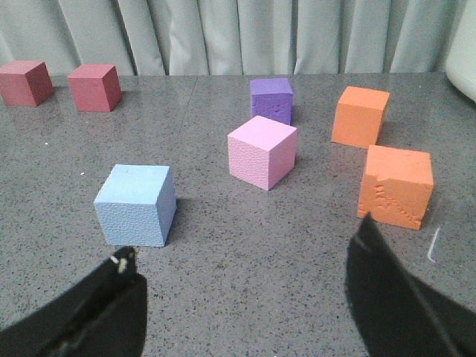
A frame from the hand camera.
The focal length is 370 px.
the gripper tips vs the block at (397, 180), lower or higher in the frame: Lower.
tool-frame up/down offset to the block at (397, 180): 6.5 centimetres down.
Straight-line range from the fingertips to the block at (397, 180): 28.8 centimetres.
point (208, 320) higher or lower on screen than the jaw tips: Lower.
